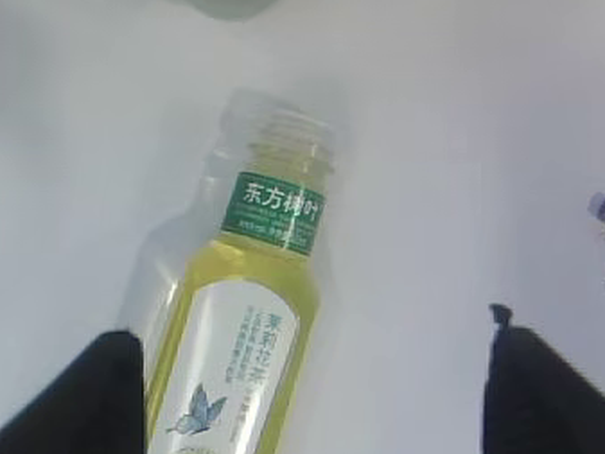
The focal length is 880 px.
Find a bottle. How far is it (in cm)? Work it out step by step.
Position in the image: (230, 356)
Edge pixels: (164, 340), (295, 378)
Size in the image = √((295 − 164)² + (378 − 340)²) = 136 px
True size ≈ 5.5 cm
Depth = focal length × true size ÷ size in the image = 880 × 5.5 ÷ 136 = 35.6 cm
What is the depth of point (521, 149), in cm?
43.3
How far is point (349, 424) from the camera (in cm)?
41.0
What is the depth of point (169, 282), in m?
0.410
